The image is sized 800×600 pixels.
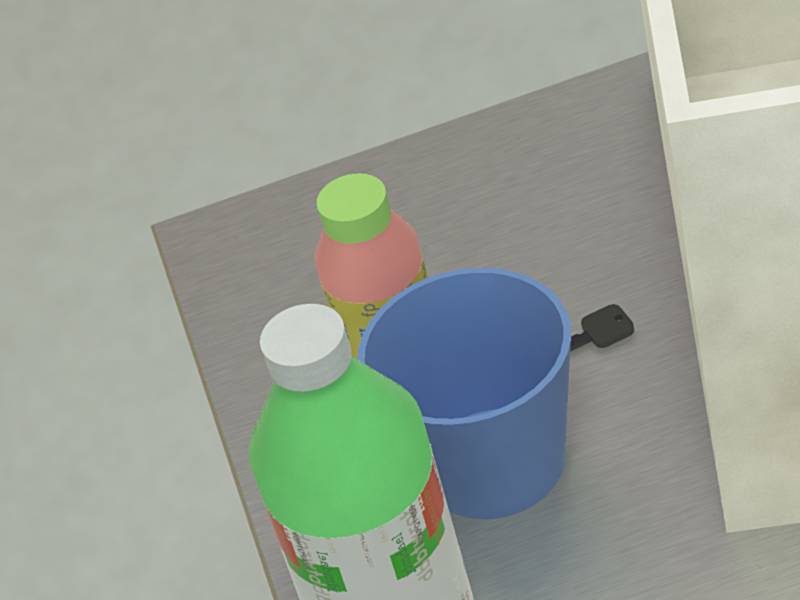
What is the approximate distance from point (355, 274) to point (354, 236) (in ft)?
0.059

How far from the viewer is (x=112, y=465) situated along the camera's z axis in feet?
7.043

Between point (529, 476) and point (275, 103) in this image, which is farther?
point (275, 103)

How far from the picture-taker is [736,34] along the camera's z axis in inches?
42.26

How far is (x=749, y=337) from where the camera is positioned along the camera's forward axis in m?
0.808

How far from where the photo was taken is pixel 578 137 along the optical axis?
108.0 centimetres

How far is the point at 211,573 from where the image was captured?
2022mm

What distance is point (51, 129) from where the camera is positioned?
255.9cm

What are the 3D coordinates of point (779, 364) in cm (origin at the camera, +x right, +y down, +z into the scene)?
(14.3, 2.4, 81.8)

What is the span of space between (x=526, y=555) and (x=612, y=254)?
0.179 metres

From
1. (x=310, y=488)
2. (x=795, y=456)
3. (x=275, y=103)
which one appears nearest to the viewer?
(x=310, y=488)

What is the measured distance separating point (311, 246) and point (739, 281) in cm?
32.1

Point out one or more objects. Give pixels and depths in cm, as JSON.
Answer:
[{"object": "cup", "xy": [479, 369], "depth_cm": 94.3}]

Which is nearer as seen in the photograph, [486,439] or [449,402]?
[486,439]

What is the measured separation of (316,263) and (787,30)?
0.940 ft

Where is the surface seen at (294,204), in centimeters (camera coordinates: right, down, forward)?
(-5.3, -4.8, 108.6)

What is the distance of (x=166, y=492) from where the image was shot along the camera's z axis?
210.6 centimetres

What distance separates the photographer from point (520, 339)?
0.926 metres
